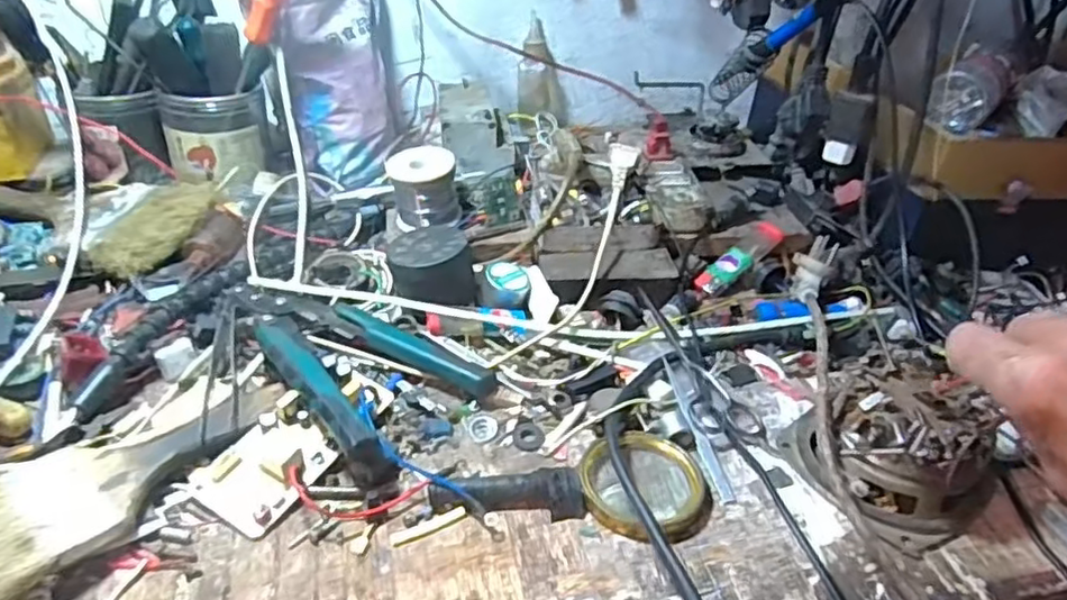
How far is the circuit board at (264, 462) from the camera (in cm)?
39.3
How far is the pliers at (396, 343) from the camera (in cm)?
45.7
